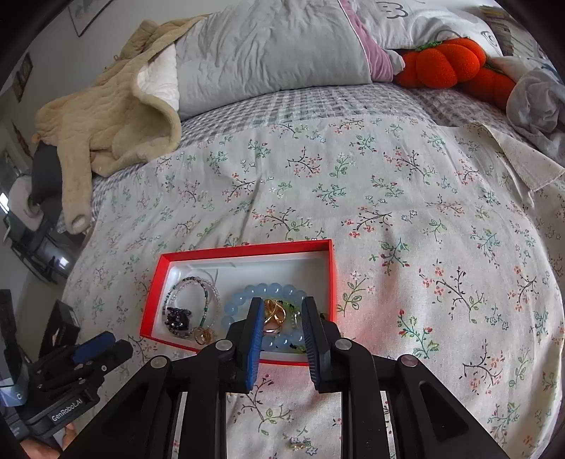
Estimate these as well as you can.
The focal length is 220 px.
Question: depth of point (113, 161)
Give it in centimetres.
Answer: 60.3

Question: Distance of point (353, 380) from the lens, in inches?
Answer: 2.1

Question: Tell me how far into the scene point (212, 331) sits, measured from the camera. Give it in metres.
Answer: 0.169

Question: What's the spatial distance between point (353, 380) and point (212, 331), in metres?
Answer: 0.144

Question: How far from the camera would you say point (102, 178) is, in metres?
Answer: 0.644

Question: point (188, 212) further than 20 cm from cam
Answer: yes

